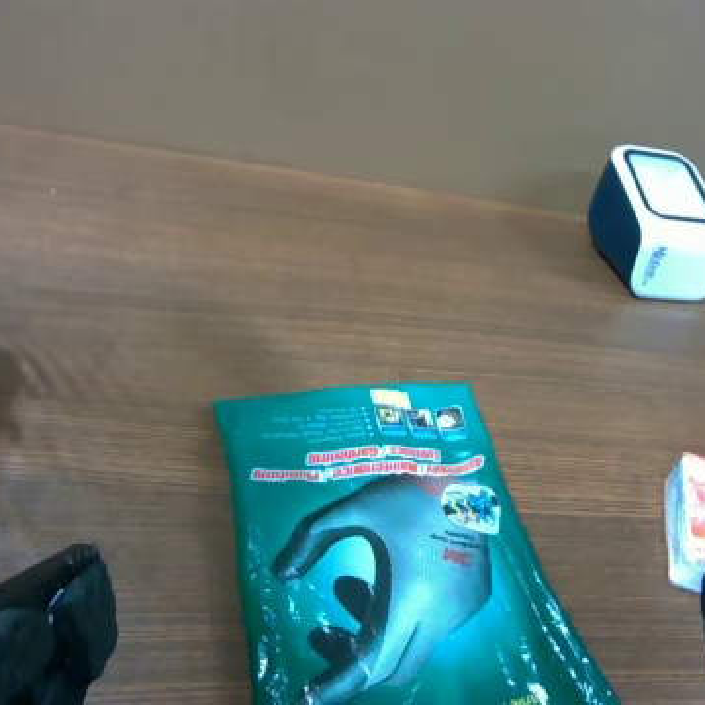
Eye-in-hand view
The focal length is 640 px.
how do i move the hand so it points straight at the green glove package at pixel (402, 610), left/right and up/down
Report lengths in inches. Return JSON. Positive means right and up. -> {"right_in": -0.3, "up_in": -4.9}
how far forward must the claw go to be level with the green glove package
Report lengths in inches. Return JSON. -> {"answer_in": 4.2}
